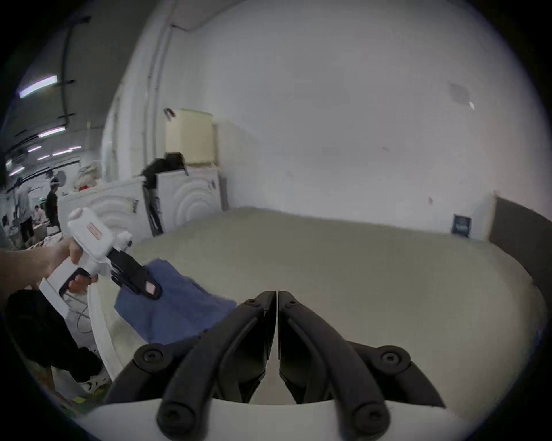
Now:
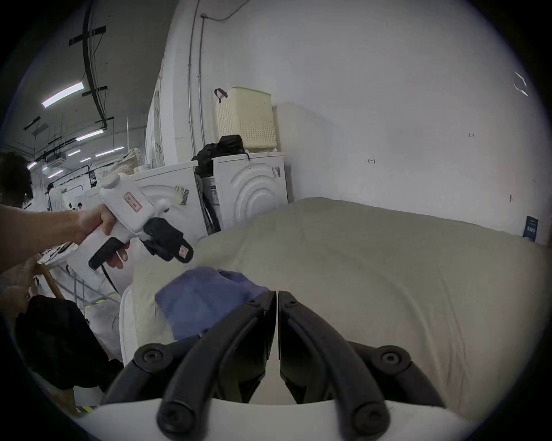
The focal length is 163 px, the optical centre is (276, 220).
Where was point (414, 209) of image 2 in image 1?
[328, 213]
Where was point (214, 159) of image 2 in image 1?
[159, 175]
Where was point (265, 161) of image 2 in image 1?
[202, 175]
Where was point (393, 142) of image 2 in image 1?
[309, 158]
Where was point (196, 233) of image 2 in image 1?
[143, 236]
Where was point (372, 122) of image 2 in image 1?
[293, 141]
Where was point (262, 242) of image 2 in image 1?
[189, 241]
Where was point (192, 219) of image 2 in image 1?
[140, 226]
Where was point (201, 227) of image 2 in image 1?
[147, 232]
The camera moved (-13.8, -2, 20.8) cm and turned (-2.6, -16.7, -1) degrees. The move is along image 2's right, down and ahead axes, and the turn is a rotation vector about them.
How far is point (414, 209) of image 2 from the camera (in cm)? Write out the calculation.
Same point in image 1: (328, 213)
Lens distortion: too large to triangulate
Depth by eye: about 70.3 cm
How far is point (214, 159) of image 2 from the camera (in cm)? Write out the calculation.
Same point in image 1: (159, 175)
Lens distortion: too large to triangulate
Depth by eye: about 73.1 cm
